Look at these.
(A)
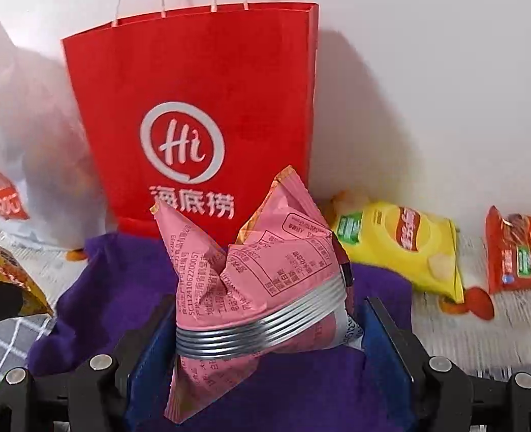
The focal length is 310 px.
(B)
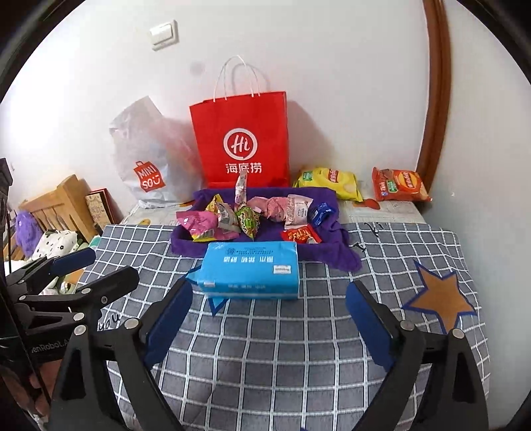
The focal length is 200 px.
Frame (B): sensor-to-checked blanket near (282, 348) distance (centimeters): 25.1
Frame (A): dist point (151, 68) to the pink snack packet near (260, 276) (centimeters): 21.5
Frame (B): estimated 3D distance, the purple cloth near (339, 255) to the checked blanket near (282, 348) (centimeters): 19.0
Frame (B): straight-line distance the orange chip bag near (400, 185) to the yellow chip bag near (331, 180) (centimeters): 22.1
